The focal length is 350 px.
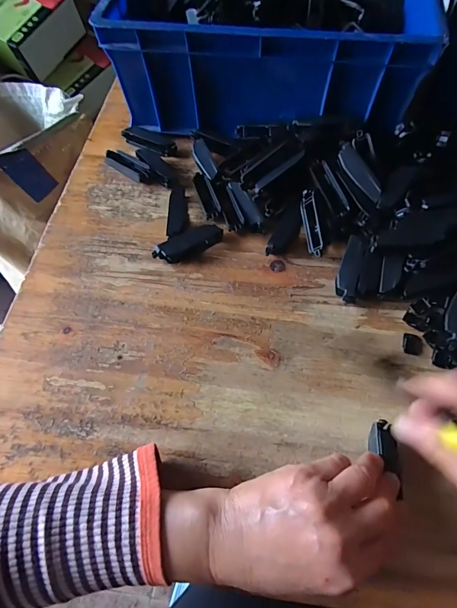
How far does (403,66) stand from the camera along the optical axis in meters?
0.34

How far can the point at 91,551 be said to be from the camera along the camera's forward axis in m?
0.21

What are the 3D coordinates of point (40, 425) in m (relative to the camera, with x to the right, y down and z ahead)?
(-0.160, 0.104, 0.299)

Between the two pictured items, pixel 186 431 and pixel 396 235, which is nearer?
pixel 186 431

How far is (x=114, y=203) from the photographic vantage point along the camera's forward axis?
0.41 metres

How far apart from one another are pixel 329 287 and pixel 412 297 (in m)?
0.08

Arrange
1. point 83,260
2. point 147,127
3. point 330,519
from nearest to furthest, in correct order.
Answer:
point 330,519
point 83,260
point 147,127

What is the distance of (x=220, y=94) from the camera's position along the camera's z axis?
0.41 meters

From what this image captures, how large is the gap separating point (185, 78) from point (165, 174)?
102 millimetres

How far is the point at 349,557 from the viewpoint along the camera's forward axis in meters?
0.19

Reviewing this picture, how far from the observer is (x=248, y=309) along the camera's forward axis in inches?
13.47

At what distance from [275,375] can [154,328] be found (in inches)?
4.78

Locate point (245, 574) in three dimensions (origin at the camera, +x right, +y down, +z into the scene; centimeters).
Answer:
(1.0, 15.6, 20.2)

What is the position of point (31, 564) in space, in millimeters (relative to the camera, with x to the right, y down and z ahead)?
(-117, 155, 209)

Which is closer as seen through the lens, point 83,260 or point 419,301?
point 419,301

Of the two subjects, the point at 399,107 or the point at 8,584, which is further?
the point at 399,107

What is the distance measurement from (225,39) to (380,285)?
0.30m

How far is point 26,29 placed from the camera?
97.6 cm

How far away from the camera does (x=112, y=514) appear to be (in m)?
0.22

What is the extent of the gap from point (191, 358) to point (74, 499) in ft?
0.45

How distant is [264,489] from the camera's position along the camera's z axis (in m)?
0.22

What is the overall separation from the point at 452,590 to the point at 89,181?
0.51 m

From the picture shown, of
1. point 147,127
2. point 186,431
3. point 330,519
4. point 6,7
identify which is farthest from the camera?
point 6,7
